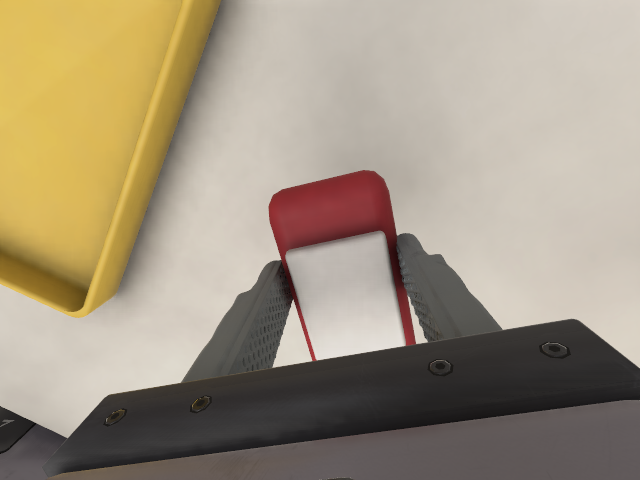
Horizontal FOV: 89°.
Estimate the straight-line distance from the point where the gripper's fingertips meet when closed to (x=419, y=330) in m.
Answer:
0.196

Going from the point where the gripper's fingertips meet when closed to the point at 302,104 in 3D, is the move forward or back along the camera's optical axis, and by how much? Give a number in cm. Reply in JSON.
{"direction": "forward", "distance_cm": 9.6}

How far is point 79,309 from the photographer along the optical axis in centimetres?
30.8

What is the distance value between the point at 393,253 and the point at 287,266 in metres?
0.055

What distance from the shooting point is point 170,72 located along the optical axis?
0.786 ft

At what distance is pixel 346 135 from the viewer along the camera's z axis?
0.286 metres

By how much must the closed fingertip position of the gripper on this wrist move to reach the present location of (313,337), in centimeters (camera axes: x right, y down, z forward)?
(-1.6, 3.6, -1.4)

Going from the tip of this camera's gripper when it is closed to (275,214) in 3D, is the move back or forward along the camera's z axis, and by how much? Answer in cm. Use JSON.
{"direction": "back", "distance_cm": 2.4}

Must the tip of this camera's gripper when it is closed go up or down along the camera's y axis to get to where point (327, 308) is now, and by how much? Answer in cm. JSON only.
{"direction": "down", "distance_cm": 1.9}

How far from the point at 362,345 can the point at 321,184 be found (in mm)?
86

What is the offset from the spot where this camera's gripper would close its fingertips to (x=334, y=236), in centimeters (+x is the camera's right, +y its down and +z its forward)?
(-0.5, -1.7, -2.5)

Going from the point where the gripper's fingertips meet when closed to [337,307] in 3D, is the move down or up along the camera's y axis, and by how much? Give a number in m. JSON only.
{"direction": "down", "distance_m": 0.019}

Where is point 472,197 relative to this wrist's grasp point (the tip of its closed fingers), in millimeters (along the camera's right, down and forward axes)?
(126, -54, 110)

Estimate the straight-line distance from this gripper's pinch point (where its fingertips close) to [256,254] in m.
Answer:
0.159

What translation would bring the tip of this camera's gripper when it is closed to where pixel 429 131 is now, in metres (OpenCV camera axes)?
(0.082, -0.109, 0.096)

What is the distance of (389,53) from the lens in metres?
0.265

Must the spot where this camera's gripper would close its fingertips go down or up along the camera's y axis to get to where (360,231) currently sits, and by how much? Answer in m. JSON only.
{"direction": "up", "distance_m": 0.019}

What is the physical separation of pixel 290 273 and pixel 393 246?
53 mm

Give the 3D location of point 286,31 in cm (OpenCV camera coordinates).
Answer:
(-2.7, -16.9, 26.4)

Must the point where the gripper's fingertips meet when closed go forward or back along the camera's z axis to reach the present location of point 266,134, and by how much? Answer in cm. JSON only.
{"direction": "forward", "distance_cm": 10.5}
